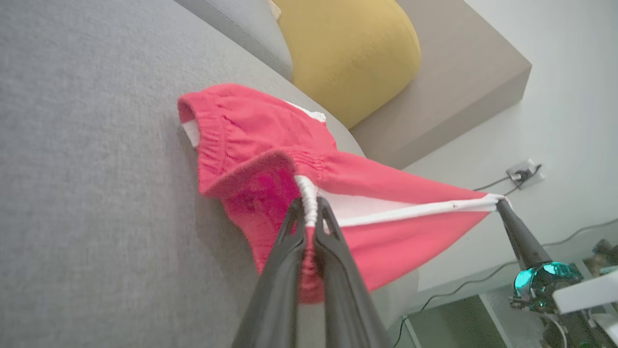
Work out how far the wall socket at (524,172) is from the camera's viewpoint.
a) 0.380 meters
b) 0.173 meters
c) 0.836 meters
c
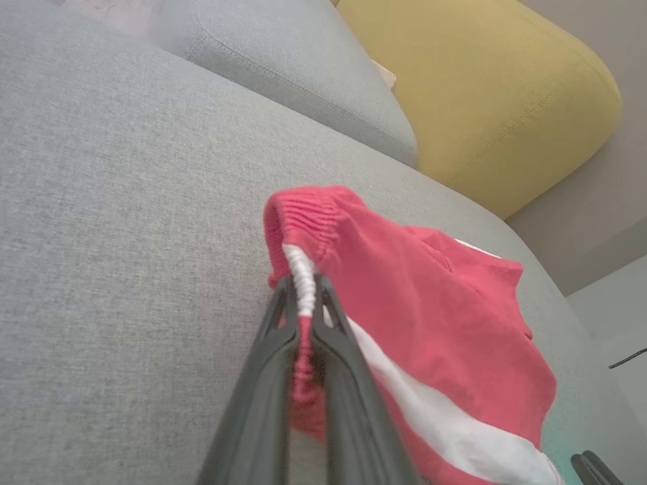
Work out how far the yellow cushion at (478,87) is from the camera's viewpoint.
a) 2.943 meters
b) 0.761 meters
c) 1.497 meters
b
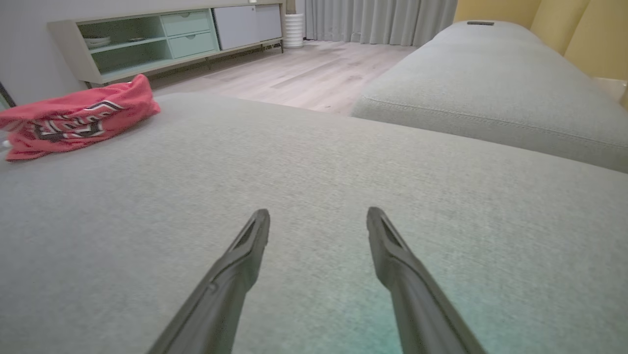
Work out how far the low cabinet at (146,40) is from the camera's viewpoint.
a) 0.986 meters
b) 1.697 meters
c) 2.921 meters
b
